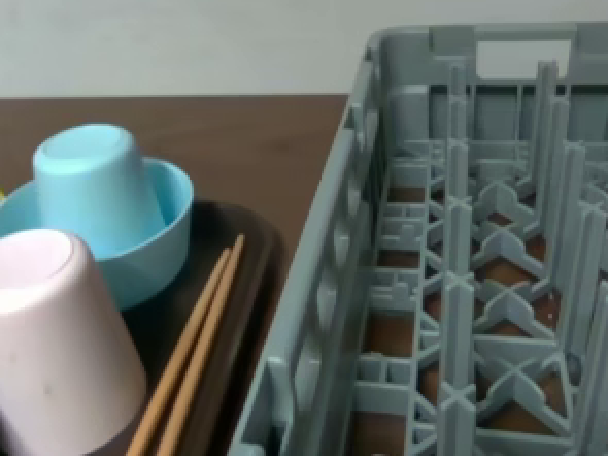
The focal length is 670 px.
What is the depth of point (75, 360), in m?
0.275
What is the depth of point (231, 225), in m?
0.430
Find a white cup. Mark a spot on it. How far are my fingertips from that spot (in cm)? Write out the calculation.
Where the fingertips would meet: at (281, 431), depth: about 9.5 cm
White cup: at (52, 351), depth: about 26.7 cm
Ahead = object depth - fingertip depth = 26.7 - 9.5 = 17.2 cm
Right of the fingertips: about -9.2 cm
Down from the fingertips: about 3.2 cm
Straight-line distance = sqrt(ahead^2 + right^2 + down^2) = sqrt(17.2^2 + (-9.2)^2 + 3.2^2) = 19.8 cm
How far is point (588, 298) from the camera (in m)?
0.287
